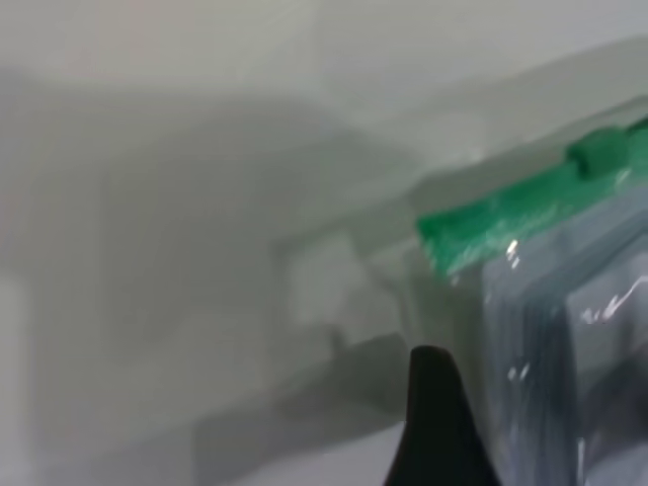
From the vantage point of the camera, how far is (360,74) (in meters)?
0.13

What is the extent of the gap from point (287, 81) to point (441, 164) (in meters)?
0.04

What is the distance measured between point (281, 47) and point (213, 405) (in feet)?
0.23

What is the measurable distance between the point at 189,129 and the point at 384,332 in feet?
0.19

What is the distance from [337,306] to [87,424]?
5.1 centimetres

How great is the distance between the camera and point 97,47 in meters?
0.11

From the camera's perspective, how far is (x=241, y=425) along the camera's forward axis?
11.7cm

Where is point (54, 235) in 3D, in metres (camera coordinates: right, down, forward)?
(-0.046, -0.003, 0.105)

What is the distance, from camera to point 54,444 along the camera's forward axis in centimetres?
10.6

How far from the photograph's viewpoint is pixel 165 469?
0.11 meters

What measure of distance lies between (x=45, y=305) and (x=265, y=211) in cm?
4.1

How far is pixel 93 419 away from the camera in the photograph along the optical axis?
0.11 m

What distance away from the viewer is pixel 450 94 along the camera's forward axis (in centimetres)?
13.3

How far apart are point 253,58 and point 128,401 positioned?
67 mm

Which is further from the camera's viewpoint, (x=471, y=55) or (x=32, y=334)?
(x=471, y=55)

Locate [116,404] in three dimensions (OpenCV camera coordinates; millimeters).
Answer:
(-37, 27, 109)

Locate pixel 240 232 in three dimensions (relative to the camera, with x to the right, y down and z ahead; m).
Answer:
(-0.017, -0.003, 0.117)

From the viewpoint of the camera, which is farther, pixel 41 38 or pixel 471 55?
pixel 471 55

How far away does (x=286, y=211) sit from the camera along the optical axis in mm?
120

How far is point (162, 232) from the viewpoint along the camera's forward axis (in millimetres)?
111
